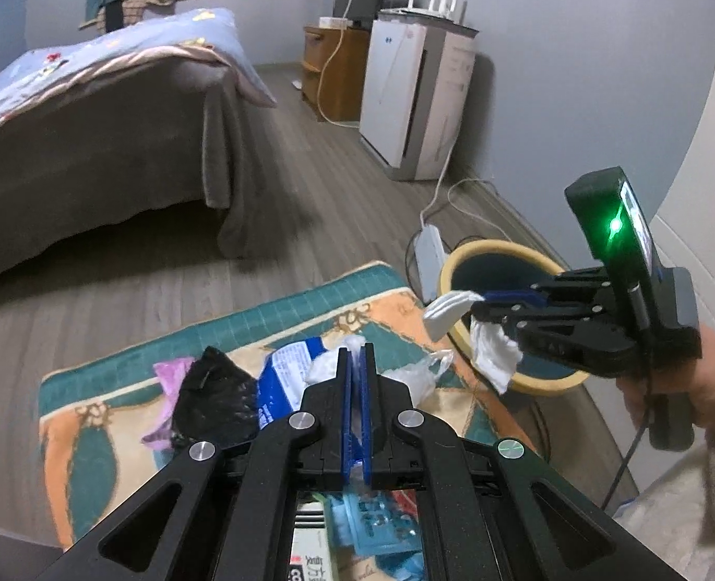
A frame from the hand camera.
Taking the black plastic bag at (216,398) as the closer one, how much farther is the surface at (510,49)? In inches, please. 18.3 inches
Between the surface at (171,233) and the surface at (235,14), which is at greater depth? The surface at (235,14)
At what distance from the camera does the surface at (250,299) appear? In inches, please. 26.6 inches
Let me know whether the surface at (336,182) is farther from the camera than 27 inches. Yes
